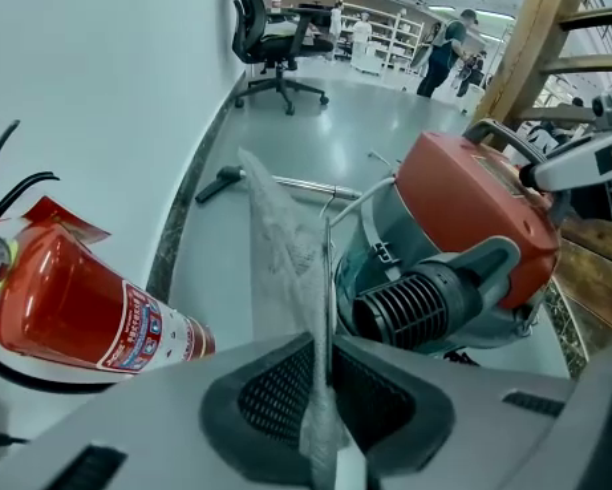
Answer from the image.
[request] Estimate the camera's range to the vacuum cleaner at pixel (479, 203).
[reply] Looks like 115 mm.
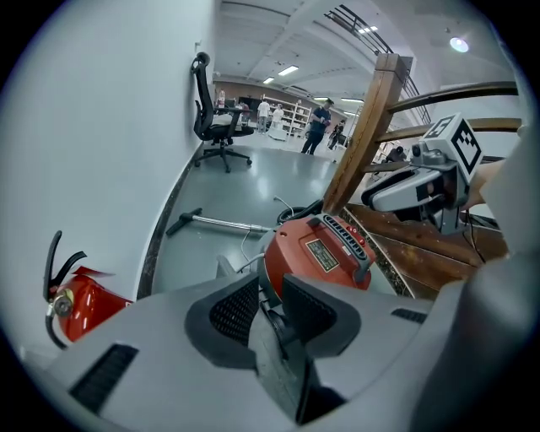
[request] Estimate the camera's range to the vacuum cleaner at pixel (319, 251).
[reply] Looks like 208 mm.
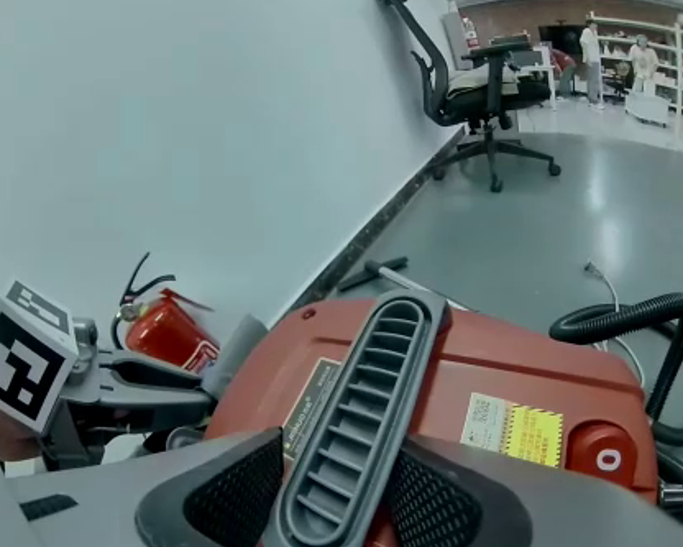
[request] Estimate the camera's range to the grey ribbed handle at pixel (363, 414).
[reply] Looks like 87 mm.
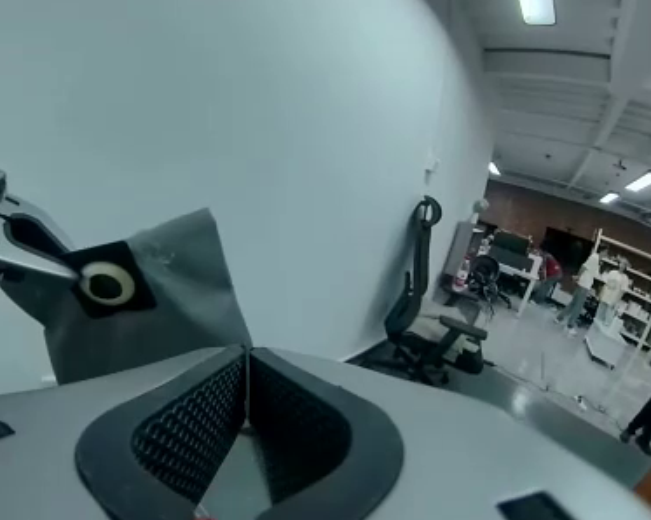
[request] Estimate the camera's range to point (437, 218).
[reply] Looks like 1544 mm.
